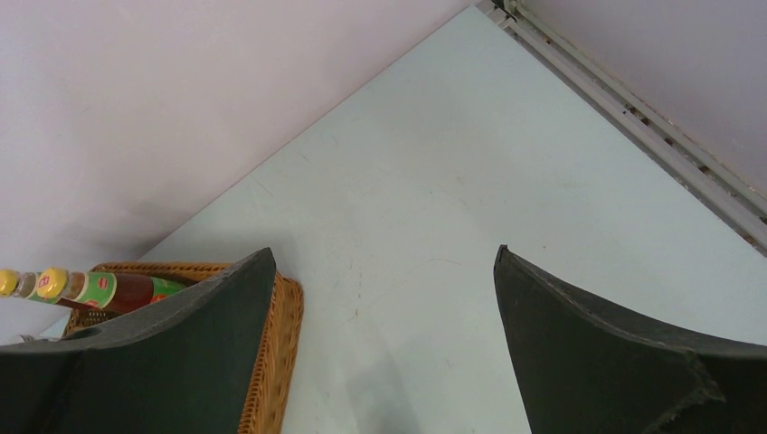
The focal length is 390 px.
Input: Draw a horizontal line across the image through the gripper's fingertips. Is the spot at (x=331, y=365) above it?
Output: no
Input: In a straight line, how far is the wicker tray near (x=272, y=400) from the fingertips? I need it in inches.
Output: 14.5
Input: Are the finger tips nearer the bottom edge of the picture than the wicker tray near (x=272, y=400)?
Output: no
